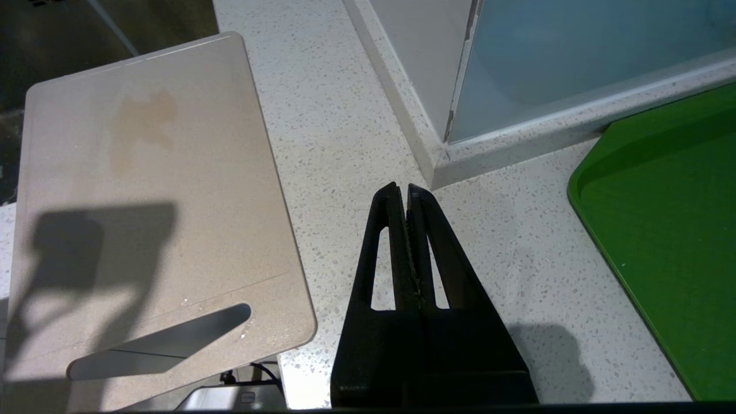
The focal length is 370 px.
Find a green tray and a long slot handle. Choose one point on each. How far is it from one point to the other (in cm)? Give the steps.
Green tray: at (667, 229), depth ≈ 31.7 cm
Long slot handle: at (166, 339), depth ≈ 29.6 cm
Offset in the image plane ≈ 43.0 cm
Depth offset = 31.7 - 29.6 = 2.1 cm
Distance = √(offset in the image plane² + depth offset²) = √(43.0² + 2.1²) = 43.1 cm
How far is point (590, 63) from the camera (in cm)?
30.0
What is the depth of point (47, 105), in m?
0.413
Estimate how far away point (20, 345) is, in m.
0.299
